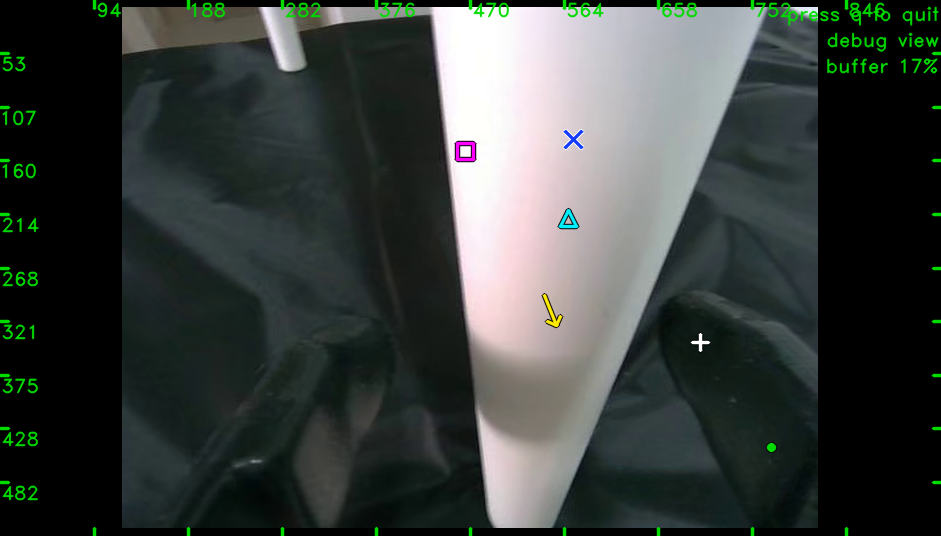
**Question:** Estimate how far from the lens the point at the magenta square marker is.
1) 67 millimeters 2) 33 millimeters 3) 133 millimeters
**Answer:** 1)

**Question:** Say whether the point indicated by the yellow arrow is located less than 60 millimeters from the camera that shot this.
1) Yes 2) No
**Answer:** 2)

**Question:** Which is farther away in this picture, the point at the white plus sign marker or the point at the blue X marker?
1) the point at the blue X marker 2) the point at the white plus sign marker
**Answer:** 2)

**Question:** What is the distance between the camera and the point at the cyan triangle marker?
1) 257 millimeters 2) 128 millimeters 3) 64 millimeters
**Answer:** 3)

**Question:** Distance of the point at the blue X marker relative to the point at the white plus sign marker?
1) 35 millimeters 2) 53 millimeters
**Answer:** 2)

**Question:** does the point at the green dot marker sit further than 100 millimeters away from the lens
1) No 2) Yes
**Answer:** 1)

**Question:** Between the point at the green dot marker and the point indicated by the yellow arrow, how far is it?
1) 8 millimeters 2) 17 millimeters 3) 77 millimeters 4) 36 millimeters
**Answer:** 4)

